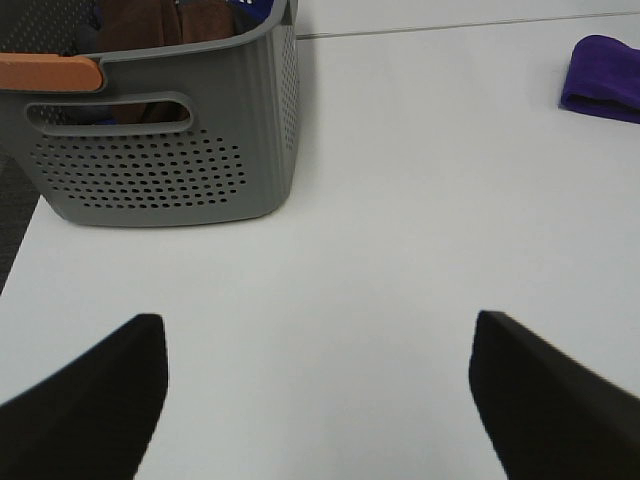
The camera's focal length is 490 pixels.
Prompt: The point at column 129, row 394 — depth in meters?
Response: 0.099 m

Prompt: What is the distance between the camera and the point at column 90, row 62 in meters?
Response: 0.319 m

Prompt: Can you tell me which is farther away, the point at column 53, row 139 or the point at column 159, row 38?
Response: The point at column 159, row 38

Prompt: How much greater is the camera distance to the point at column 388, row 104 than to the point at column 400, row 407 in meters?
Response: 0.237 m

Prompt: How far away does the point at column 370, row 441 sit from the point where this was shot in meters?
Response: 0.343 m

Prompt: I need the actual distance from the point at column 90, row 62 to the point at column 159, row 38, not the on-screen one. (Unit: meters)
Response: 0.204 m

